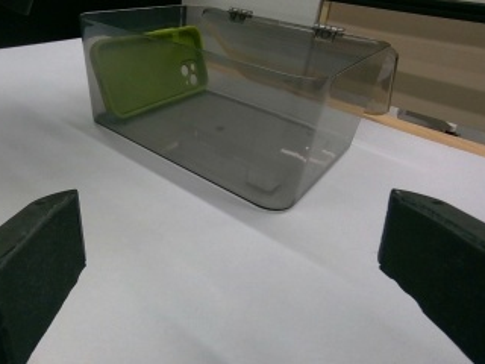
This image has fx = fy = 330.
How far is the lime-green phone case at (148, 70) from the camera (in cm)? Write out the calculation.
Real size ≈ 5.5 cm
Edge pixels: (141, 33), (155, 107)
Apparent size = sqrt((155 - 141)^2 + (107 - 33)^2) = 75 px
Depth = focal length * real size / apparent size = 330 * 5.5 / 75 = 24.2 cm
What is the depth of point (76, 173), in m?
0.259
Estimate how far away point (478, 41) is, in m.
1.071
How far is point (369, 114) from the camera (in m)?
0.410
